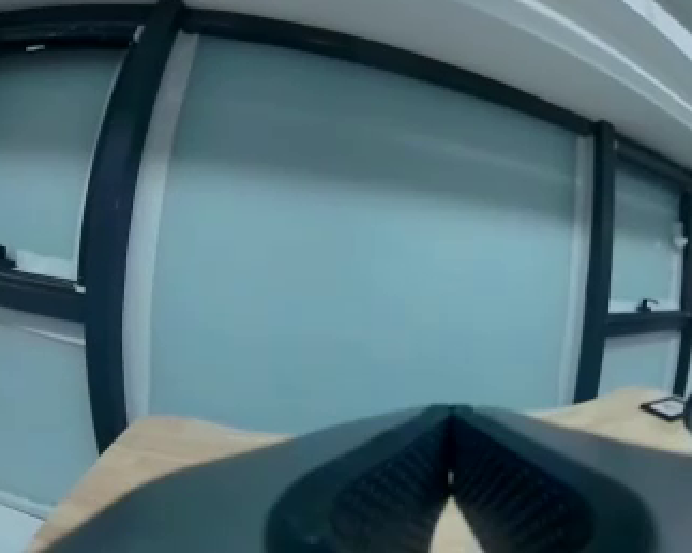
Q: Can you tell how far point x=408, y=11 is from the camera?
A) 20.5 inches B) 28.9 inches C) 14.5 inches
A: B)
Q: How far does the camera sit from point x=603, y=305?
A) 41.4 inches B) 88.8 inches
A: A)
Q: I want to know how far point x=418, y=324 is from the camera.
A) 41.4 inches B) 16.3 inches C) 66.0 inches D) 26.0 inches
A: A)
Q: Give me the direct distance from point x=408, y=11 to point x=423, y=221.
A) 6.2 inches B) 51.4 inches C) 12.6 inches D) 25.4 inches
A: D)
Q: What's the distance from my viewpoint to point x=410, y=367?
A) 23.9 inches B) 13.7 inches C) 7.9 inches D) 41.6 inches
A: D)
Q: What's the length of the vector from point x=594, y=187 to point x=603, y=305?
A) 4.5 inches B) 9.5 inches C) 20.3 inches
A: C)
Q: If I drew a straight line from point x=410, y=367 to point x=682, y=123, how long would it be?
A) 59.8 inches B) 123.8 inches
A: A)
